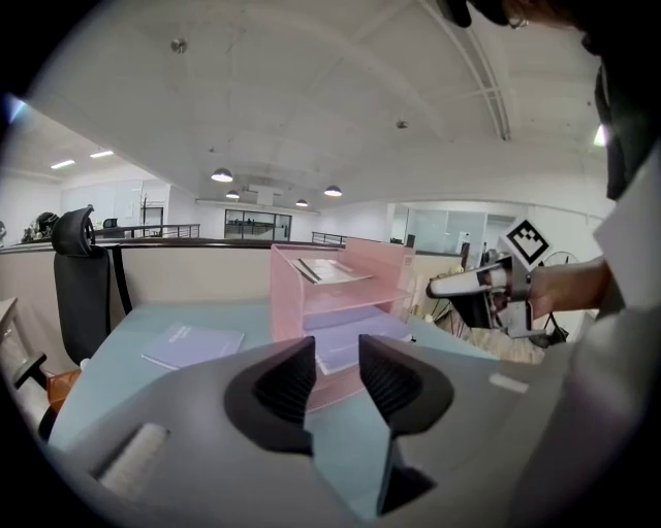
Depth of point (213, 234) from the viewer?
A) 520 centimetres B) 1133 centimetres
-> A
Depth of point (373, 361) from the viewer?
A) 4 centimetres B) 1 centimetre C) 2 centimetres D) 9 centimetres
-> D
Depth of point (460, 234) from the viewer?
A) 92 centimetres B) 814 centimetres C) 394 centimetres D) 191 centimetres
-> C
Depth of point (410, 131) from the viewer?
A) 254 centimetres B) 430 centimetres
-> A
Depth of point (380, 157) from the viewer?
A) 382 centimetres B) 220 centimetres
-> A
